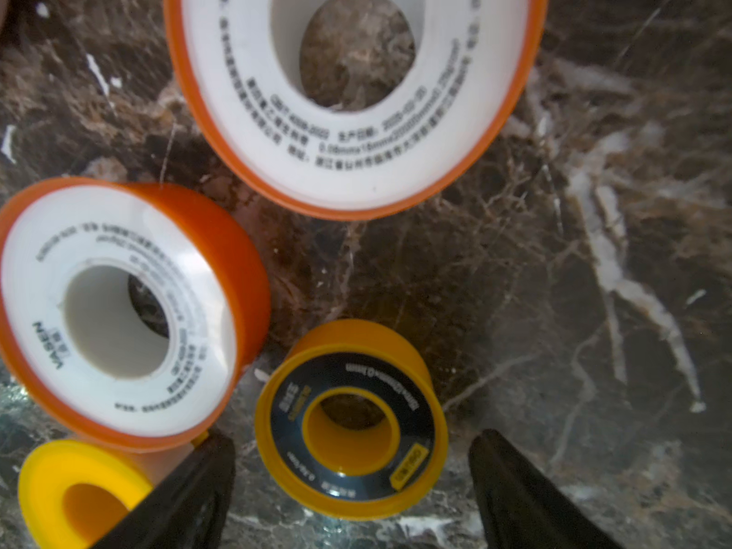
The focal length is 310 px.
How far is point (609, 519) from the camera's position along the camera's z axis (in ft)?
0.371

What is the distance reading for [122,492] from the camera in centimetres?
9.2

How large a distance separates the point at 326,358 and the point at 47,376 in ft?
0.270

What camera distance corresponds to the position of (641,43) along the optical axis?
7.8 cm

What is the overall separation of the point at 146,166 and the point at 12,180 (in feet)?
0.160

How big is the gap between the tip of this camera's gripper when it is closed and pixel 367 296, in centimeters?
4.4

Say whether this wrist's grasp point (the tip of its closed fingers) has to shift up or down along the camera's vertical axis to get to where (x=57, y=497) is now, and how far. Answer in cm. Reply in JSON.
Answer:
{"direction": "down", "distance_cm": 1.8}

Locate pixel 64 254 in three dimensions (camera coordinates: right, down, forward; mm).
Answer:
(-78, -5, 76)

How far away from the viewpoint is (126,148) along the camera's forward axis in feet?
0.298

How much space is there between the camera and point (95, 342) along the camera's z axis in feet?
0.284

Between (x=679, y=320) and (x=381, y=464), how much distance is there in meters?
0.096

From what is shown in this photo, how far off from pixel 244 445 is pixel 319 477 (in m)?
0.037

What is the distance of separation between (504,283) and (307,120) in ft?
0.229

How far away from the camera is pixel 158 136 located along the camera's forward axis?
8.9cm

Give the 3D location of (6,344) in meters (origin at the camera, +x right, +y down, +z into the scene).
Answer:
(-0.102, 0.018, 0.082)

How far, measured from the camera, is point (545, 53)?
79 millimetres

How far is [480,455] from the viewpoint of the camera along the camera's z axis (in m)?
0.093

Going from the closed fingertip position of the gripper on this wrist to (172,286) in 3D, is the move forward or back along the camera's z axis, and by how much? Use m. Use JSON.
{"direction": "back", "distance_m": 0.020}

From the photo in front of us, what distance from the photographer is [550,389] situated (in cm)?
10.2

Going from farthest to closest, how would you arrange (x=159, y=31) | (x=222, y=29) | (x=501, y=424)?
(x=501, y=424), (x=159, y=31), (x=222, y=29)

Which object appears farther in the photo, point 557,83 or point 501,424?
point 501,424

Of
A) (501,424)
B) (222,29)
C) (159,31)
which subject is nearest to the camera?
(222,29)

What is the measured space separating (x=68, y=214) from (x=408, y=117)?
0.276 ft

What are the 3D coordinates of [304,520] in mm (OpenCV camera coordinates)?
(-25, 93, 124)

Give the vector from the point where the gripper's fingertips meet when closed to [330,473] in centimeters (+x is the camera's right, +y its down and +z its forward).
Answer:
(-0.8, 0.8, 0.1)

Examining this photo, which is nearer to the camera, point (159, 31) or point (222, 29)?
point (222, 29)

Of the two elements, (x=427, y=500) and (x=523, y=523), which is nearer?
(x=523, y=523)
